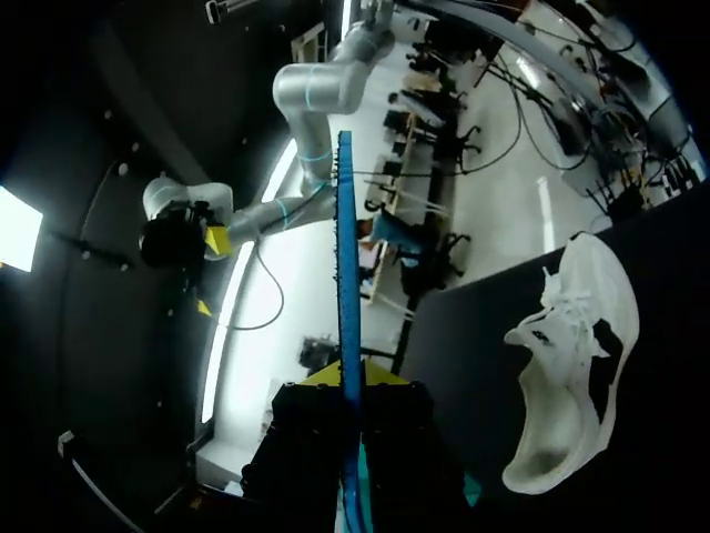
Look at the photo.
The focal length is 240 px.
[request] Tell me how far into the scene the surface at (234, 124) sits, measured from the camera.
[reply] approx. 2633 mm
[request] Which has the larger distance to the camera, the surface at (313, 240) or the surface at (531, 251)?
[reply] the surface at (313, 240)
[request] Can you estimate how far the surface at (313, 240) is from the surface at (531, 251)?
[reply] approx. 2817 mm
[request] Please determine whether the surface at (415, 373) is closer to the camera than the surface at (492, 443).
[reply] no
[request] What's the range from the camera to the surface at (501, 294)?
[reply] approx. 401 mm
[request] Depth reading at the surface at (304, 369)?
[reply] approx. 2992 mm
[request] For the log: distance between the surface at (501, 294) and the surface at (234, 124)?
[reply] approx. 3786 mm
